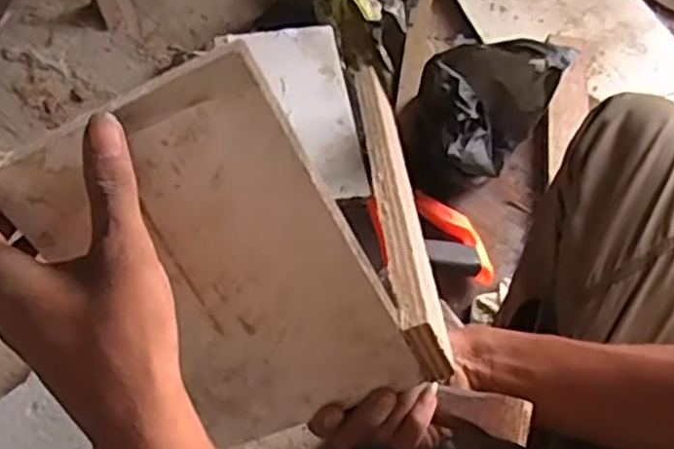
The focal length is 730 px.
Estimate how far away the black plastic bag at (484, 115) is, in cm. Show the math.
Edge pixels: (401, 115), (585, 115)
Actual span ≈ 21.4 cm
Span in the image = 585 − 401 = 184 px
Distance from the camera = focal length × actual span / span in the image = 730 × 21.4 / 184 = 84.9 cm
